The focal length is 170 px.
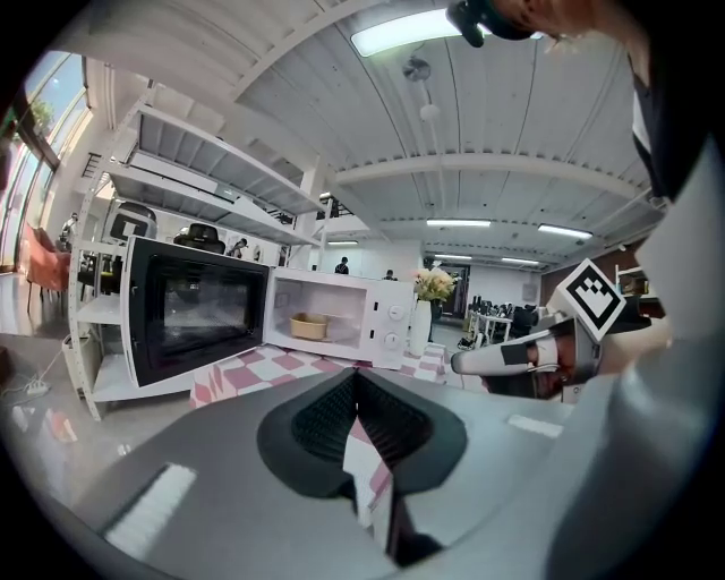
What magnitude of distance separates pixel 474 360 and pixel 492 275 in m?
5.702

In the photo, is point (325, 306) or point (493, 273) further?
point (493, 273)

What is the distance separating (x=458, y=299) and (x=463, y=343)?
5.599ft

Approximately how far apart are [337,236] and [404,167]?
3194 mm

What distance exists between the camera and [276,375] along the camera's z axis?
34.4 centimetres

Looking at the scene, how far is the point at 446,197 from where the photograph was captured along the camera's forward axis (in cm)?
274.3

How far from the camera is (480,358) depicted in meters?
0.136

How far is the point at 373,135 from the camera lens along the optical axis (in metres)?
1.710

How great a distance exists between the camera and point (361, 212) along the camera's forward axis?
3.566 metres

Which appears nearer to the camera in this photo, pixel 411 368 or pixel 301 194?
pixel 411 368

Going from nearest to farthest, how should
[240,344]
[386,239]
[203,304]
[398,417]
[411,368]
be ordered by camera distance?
1. [398,417]
2. [203,304]
3. [240,344]
4. [411,368]
5. [386,239]

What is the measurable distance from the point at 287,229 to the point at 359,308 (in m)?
1.134

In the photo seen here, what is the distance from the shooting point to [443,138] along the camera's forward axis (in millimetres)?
1539

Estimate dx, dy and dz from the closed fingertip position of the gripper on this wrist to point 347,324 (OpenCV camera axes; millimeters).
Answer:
(-58, 111, 637)

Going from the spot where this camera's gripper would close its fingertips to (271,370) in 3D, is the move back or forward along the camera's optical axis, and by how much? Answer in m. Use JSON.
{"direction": "forward", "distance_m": 0.248}

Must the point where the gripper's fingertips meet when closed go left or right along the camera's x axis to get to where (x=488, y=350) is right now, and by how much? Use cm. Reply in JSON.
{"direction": "right", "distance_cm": 11.7}

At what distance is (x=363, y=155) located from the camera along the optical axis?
212.0 centimetres

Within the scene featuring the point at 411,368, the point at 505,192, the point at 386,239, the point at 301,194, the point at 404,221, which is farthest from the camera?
the point at 386,239

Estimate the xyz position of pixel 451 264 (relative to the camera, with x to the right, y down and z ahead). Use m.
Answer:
(2.865, -0.713, 4.867)

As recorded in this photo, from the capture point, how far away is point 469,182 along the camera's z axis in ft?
7.135

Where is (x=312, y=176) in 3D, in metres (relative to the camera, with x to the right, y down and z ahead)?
(-0.658, -1.588, 2.139)

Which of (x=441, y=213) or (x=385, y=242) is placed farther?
(x=385, y=242)

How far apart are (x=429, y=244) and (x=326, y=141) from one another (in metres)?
3.789

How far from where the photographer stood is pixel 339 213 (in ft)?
15.271

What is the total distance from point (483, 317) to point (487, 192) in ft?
9.226

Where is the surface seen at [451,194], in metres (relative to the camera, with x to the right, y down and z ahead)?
(1.650, -1.660, 2.597)

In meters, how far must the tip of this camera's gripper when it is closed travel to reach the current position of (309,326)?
0.392
